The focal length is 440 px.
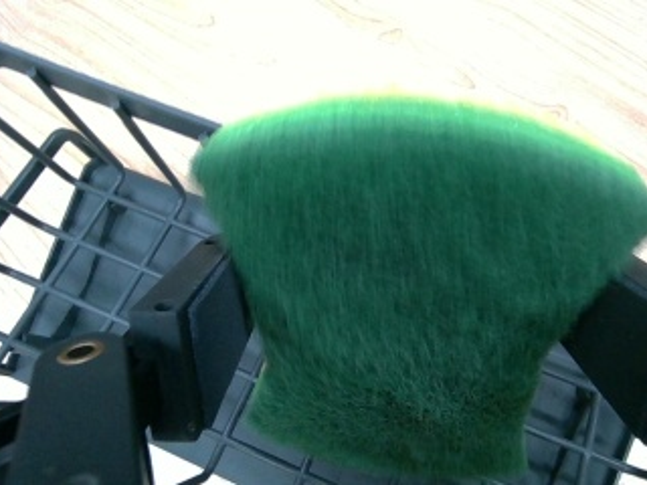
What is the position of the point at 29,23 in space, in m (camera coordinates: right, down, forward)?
(-0.170, -0.128, 0.271)

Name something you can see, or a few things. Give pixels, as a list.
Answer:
- green sponge (413, 251)

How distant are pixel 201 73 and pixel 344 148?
21.3cm

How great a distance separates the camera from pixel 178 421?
71 mm

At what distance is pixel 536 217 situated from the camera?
6.7cm

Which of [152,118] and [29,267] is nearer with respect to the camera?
[152,118]

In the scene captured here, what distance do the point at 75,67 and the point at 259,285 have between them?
24.2 centimetres

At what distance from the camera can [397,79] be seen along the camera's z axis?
0.803 feet

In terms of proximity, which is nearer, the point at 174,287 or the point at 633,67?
the point at 174,287

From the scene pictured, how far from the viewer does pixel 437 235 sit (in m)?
0.069

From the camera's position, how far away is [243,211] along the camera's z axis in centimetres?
7.6

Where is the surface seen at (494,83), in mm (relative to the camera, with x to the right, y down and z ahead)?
(97, -90, 241)

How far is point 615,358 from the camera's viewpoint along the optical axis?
71mm

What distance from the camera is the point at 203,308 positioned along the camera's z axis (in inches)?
2.82

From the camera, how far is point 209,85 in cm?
24.9

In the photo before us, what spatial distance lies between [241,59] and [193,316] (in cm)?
22.0

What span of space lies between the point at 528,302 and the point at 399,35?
227mm
